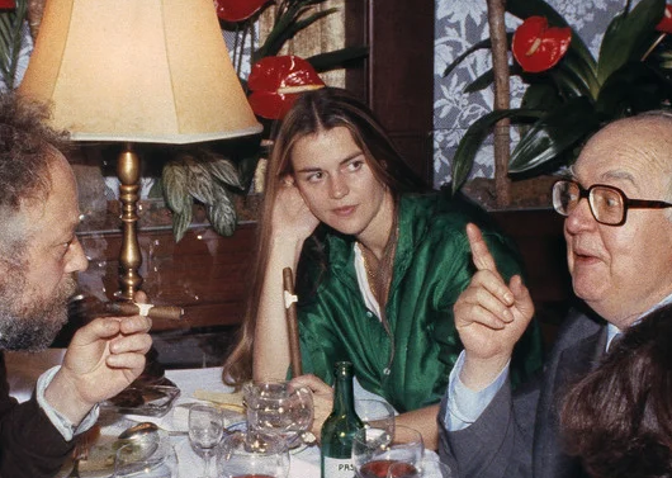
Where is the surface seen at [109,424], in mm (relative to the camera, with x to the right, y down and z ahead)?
(-470, 385, 2223)

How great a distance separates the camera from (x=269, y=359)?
9.05ft

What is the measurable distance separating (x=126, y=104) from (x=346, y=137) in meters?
0.66

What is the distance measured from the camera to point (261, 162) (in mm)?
4052

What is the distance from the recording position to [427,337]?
271cm

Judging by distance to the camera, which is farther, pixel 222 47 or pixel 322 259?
pixel 322 259

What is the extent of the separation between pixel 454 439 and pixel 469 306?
266 mm

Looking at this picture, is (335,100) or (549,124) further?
(549,124)

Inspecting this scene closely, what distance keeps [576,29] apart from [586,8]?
0.09 metres

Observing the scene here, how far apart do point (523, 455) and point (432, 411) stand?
0.77 ft

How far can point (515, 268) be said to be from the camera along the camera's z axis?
2.60 m

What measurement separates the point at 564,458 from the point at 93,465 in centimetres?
89

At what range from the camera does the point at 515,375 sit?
2.56 m

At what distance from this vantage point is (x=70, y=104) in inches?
90.1

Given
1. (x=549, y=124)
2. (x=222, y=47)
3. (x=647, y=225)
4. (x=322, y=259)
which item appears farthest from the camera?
(x=549, y=124)

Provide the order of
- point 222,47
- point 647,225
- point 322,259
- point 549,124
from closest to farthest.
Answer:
1. point 647,225
2. point 222,47
3. point 322,259
4. point 549,124

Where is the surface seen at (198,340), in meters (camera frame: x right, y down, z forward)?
(-0.52, 0.38, 4.08)

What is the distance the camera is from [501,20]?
4143 millimetres

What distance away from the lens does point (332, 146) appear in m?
2.74

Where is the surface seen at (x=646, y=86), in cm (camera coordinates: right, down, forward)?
(112, -55, 397)

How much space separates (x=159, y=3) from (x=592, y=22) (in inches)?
105

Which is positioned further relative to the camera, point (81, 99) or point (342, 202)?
point (342, 202)

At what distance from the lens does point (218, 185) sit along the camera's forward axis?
3791 mm
